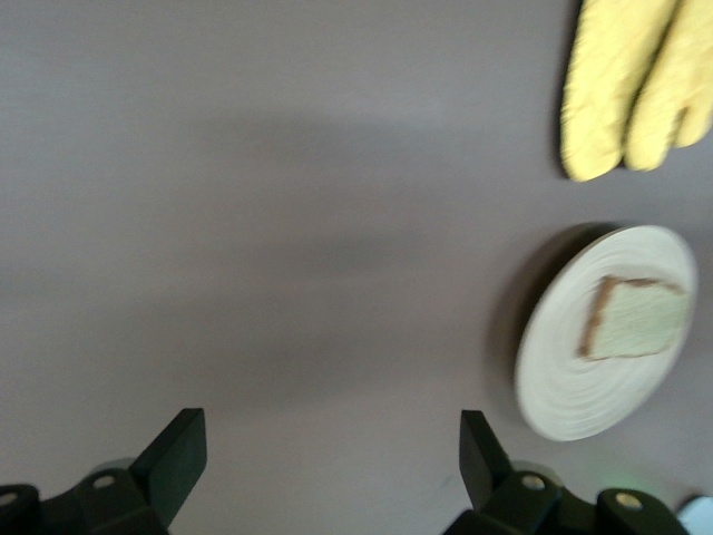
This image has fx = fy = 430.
Between the spot at (x=388, y=153) and the spot at (x=115, y=39), what's closest to the camera?
[A] the spot at (x=115, y=39)
[B] the spot at (x=388, y=153)
-> A
which one closer to camera, the spot at (x=100, y=33) or the spot at (x=675, y=35)?
[A] the spot at (x=675, y=35)
[B] the spot at (x=100, y=33)
-> B
Between the spot at (x=484, y=274) and the spot at (x=552, y=434), which is at greater depth?
[A] the spot at (x=484, y=274)
[B] the spot at (x=552, y=434)
-> B
For this image, determine the depth of the spot at (x=42, y=450).
[A] 9.5 in
[B] 14.0 in
-> B
What's the 3D distance the spot at (x=675, y=35) to the spot at (x=388, y=153)?
[A] 13.5 in
[B] 71.1 in
[C] 40.8 in
[D] 23.5 in
-> A
